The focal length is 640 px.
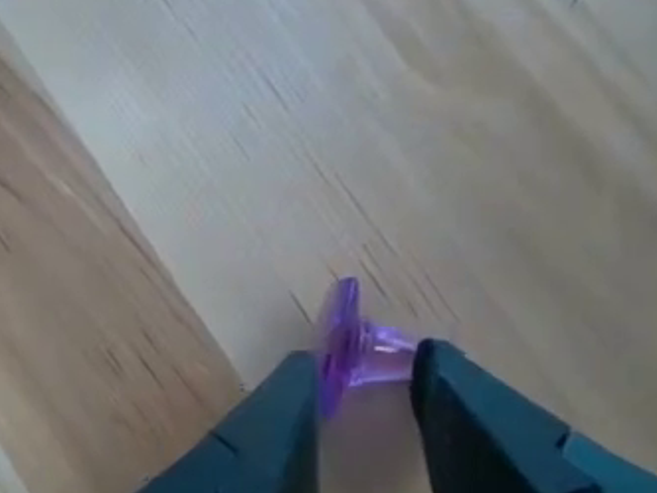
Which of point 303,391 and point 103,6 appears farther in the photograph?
point 103,6

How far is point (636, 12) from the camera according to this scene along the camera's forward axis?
0.10 meters

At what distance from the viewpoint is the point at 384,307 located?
0.328ft

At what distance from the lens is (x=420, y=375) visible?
9.9cm

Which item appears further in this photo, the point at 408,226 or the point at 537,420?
the point at 408,226

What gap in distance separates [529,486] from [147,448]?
6.2cm

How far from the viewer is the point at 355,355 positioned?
0.326 feet

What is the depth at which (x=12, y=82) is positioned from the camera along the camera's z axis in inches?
4.29

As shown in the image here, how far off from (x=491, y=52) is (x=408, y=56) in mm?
13

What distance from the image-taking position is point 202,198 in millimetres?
104

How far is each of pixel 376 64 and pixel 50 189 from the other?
0.189ft

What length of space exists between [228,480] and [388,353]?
4.2cm

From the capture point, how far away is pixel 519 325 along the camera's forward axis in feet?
0.32

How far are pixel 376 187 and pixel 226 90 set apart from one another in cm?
2.9

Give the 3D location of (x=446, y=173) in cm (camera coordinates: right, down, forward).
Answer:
(1.8, -1.1, 10.1)

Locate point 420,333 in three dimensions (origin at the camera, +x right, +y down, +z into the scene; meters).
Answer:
(0.014, 0.013, 0.099)

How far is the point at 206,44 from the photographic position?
0.349 ft

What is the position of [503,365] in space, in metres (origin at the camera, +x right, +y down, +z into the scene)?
(0.027, 0.018, 0.098)

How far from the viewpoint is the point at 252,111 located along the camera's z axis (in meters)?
0.10

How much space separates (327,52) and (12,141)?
55 mm

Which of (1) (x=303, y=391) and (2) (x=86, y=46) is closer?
(1) (x=303, y=391)
